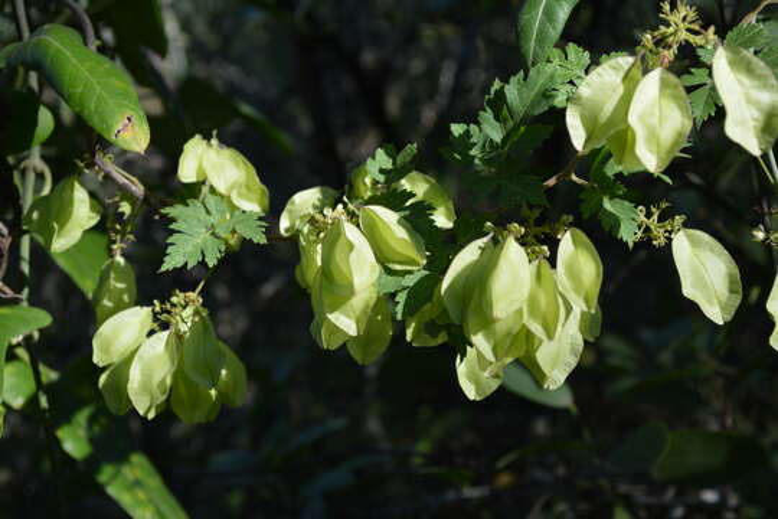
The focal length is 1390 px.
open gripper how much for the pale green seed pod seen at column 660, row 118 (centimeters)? around 2.1cm
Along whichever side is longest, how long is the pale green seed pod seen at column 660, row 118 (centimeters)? around 3.4cm
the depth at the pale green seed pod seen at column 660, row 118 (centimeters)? around 45.3cm
